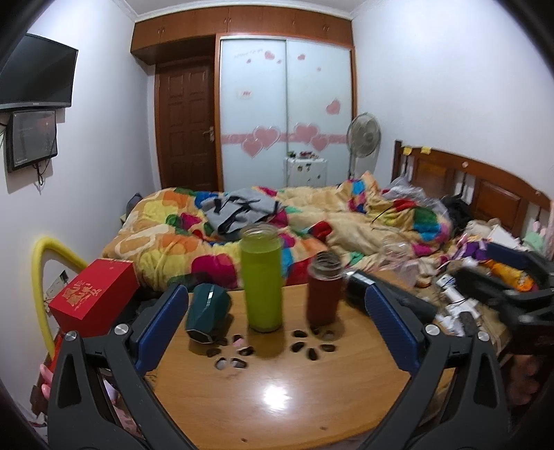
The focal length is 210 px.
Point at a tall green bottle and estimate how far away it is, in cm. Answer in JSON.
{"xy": [262, 277], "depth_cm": 28.8}
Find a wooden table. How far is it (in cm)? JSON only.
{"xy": [277, 391], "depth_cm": 22.4}
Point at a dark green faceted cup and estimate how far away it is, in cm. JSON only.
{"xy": [207, 316], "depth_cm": 29.2}
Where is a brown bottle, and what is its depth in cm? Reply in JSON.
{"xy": [324, 289], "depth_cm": 30.8}
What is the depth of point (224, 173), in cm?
220.1
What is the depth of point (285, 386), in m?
0.23
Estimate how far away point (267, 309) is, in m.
0.31
